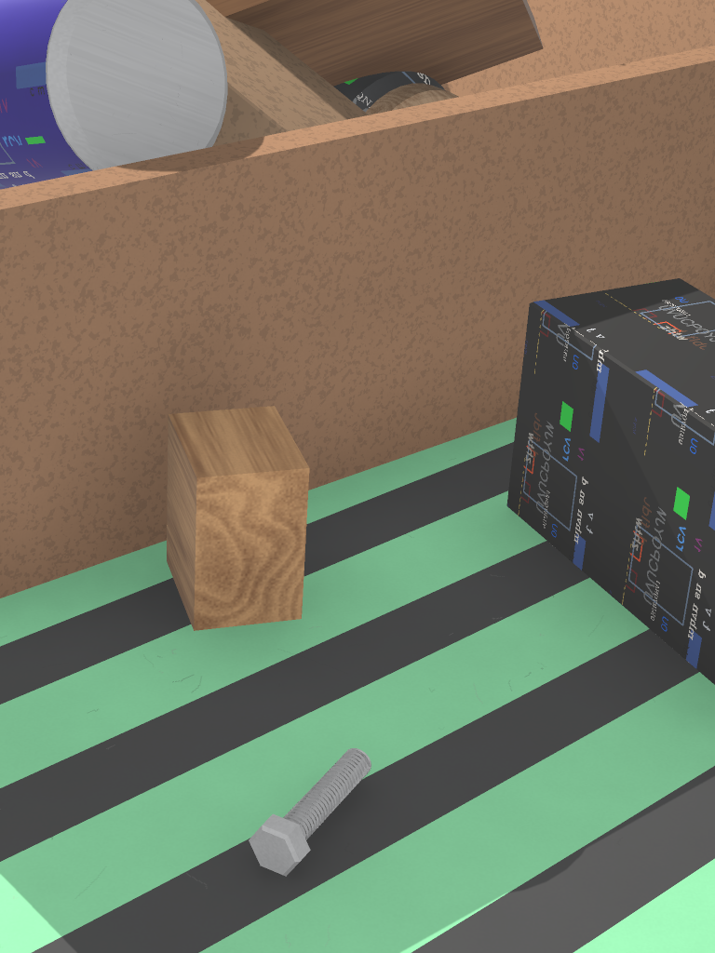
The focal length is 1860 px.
Give me the depth of the block @ (236,516). (Unit: millimetres) Answer: 522 millimeters
Depth of the spot at pixel (284,577) from the viewer (millimetres)? Answer: 537 millimeters
camera to the bolt @ (306,815) longer than camera to the spot at pixel (538,7)? Return a boolean. Answer: False
Measure the straight-line distance from the bolt @ (306,815) to the spot at pixel (714,113). (Unit: millimetres) Answer: 343 millimeters
Compare the depth of the spot at pixel (177,785) and the spot at pixel (714,113); which is closer to the camera? Answer: The spot at pixel (177,785)
How far does the camera sit from the spot at pixel (617,23) (millimetres)? Answer: 800 millimeters
Work out whether the spot at pixel (466,910) or the spot at pixel (323,445) is the more distant one. Answer: The spot at pixel (323,445)
